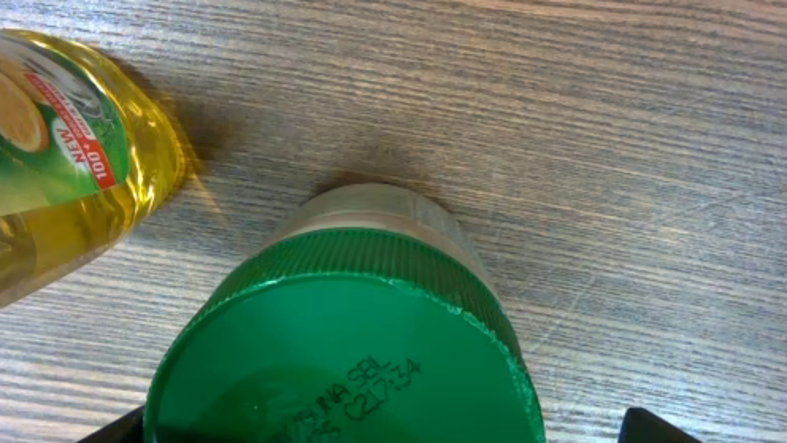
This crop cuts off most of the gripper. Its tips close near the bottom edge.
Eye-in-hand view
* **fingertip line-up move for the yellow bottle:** left 6.8 centimeters, then up 4.7 centimeters
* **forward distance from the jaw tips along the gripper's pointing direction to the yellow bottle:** 2.5 centimeters
